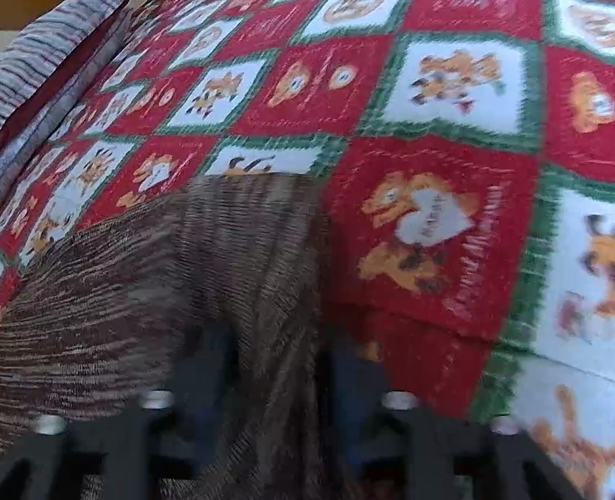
Let me know how far beyond the spot at x=304, y=431 the spot at x=375, y=172 sits along the viewing direction. Report lengths in centimeters.
=> 7.1cm
Report the depth value at the spot at x=350, y=407. Report lengths in centimeters.
=> 7.6cm
the depth at the spot at x=19, y=390? Report lengths in centimeters.
=> 12.7cm
How far off is the spot at x=492, y=85 from whoever took this picture? Report lengths in centimeters.
=> 15.7cm
Measure the straight-line distance from the spot at x=533, y=116 to the spot at x=492, y=85. Report lengths in centimeters.
=> 3.0cm
Tell me how far into the scene the spot at x=533, y=116 sits, measured from the camera. Report lengths in centimeters.
=> 14.0cm
